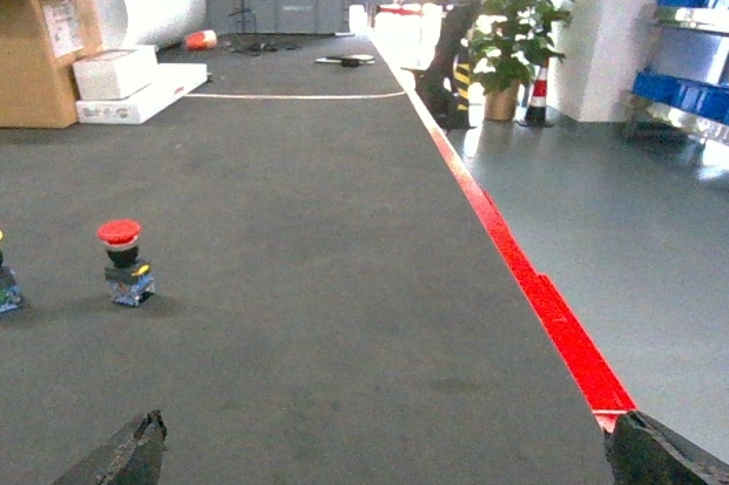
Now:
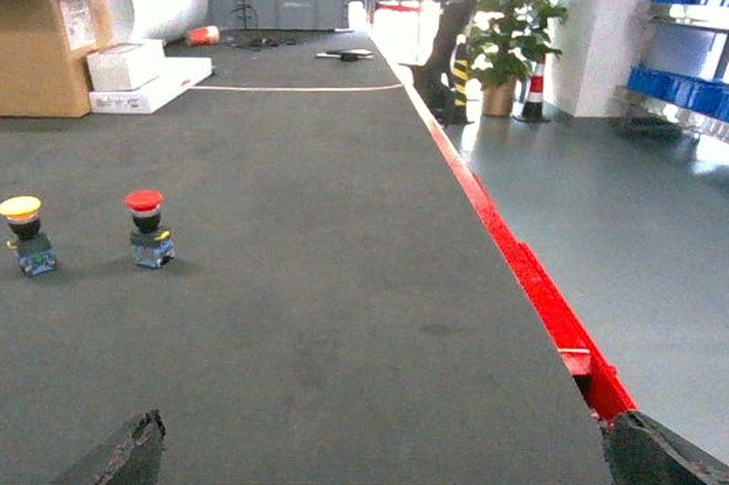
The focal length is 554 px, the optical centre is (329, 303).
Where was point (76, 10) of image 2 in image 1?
[61, 15]
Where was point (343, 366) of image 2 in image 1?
[343, 433]
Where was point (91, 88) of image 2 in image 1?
[78, 97]
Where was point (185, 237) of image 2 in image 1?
[168, 267]
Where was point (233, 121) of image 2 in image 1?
[227, 132]
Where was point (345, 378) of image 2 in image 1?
[346, 450]
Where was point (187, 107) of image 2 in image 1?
[180, 117]
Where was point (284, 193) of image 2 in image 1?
[279, 214]
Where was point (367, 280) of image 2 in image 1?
[371, 322]
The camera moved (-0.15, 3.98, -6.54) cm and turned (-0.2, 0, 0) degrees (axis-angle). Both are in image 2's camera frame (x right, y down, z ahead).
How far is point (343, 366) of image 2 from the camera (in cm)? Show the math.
Same point in image 1: (343, 433)
Lens distortion: small
Corrected for the turn = (343, 433) rotated by (0.2, 0, 0) degrees = (343, 431)
Parallax in y = 431 − 366 = 65 px
Pixels from centre = 431 − 303 = 128 px
Depth = (focal length × move down − pixels from centre × move ahead) / parallax = (554 × 3.98 − 128 × (-6.54)) / 65 = (2204.92 − (-837.12)) / 65 = 3042.04 / 65 = 46.8 cm
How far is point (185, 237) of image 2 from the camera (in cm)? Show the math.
Same point in image 1: (168, 267)
Lens distortion: small
Corrected for the turn = (168, 267) rotated by (0.2, 0, 0) degrees = (168, 265)
Parallax in y = 265 − 237 = 28 px
Pixels from centre = 265 − 303 = -38 px
Depth = (focal length × move down − pixels from centre × move ahead) / parallax = (554 × 3.98 − (-38) × (-6.54)) / 28 = (2204.92 − 248.52) / 28 = 1956.4 / 28 = 69.9 cm
